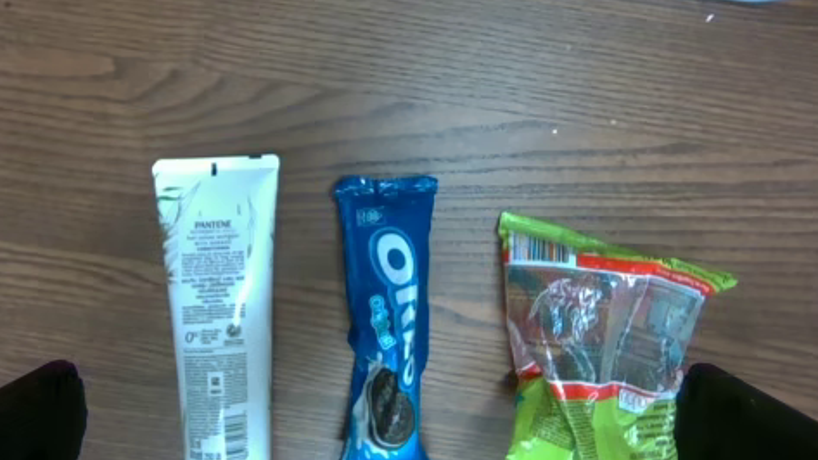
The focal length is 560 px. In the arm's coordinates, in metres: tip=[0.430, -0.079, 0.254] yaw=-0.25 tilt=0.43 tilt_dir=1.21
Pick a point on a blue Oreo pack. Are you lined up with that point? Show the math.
Blue Oreo pack: pixel (388, 204)
Going straight down, the gripper lands at: (351, 244)
Error right in the image: about 0.022 m
Error up in the image: about 0.023 m
Image right, in the arm's axes = (cos(yaw), sin(yaw)) = (cos(-0.25), sin(-0.25)) = (0.969, -0.247)
Image up, in the arm's axes = (-sin(yaw), cos(yaw)) = (0.247, 0.969)
Move = error right * image right + error up * image up = 0.022 * (0.969, -0.247) + 0.023 * (0.247, 0.969) = (0.027, 0.017) m
New position = tip + move = (0.430, -0.079) + (0.027, 0.017) = (0.457, -0.062) m
Distance to move = sqrt(0.027^2 + 0.017^2) = 0.032 m
Lined up (within 0.02 m)? 0.032 >= 0.02, so no
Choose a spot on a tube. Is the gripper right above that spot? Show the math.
Tube: pixel (215, 192)
Going straight down, the gripper lands at: (351, 244)
Error right in the image: about -0.082 m
Error up in the image: about 0.030 m
Image right, in the arm's axes = (cos(yaw), sin(yaw)) = (cos(-0.25), sin(-0.25)) = (0.969, -0.247)
Image up, in the arm's axes = (-sin(yaw), cos(yaw)) = (0.247, 0.969)
Move = error right * image right + error up * image up = -0.082 * (0.969, -0.247) + 0.030 * (0.247, 0.969) = (-0.072, 0.049) m
New position = tip + move = (0.430, -0.079) + (-0.072, 0.049) = (0.358, -0.030) m
Distance to move = sqrt((-0.072)^2 + 0.049^2) = 0.087 m
Lined up (within 0.02 m)? 0.087 >= 0.02, so no
